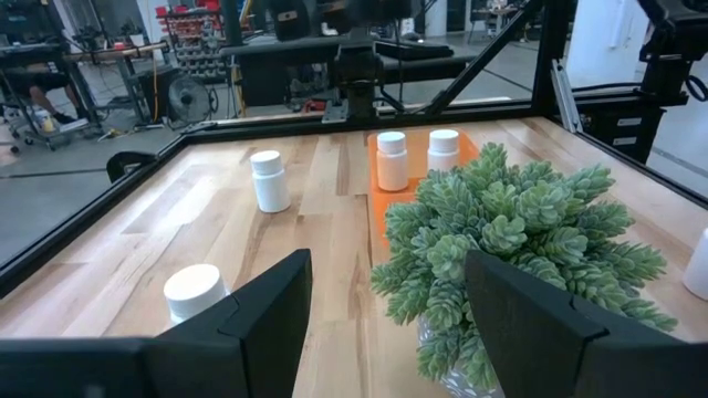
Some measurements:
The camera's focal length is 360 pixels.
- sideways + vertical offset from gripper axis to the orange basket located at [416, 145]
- right 7.2 cm, then down 4.1 cm
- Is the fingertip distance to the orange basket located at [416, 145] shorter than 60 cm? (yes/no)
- yes
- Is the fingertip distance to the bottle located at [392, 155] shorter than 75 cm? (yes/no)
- yes
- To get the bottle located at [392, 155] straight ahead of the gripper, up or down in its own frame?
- down
